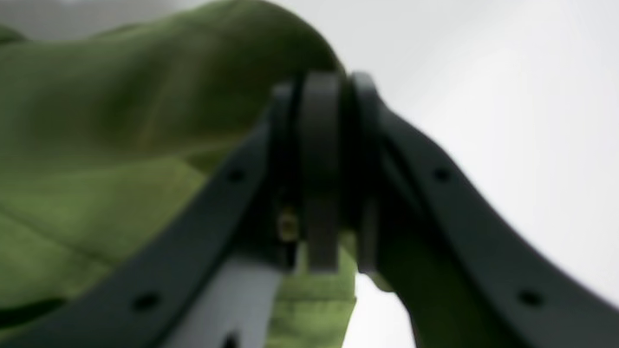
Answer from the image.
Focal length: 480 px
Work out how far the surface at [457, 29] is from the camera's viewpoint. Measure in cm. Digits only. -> 28.1
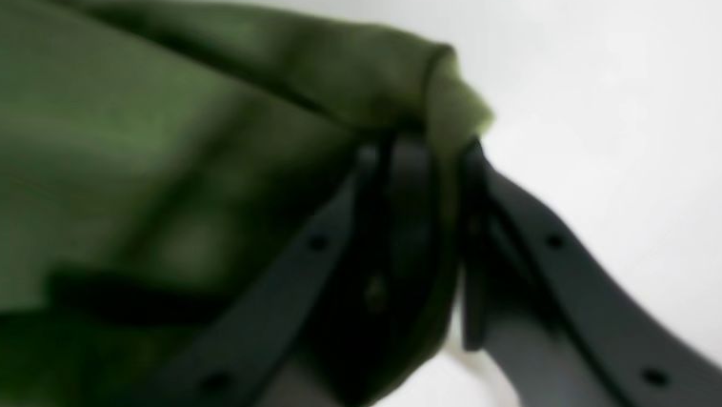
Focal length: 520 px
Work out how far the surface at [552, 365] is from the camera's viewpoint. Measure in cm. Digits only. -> 6.9
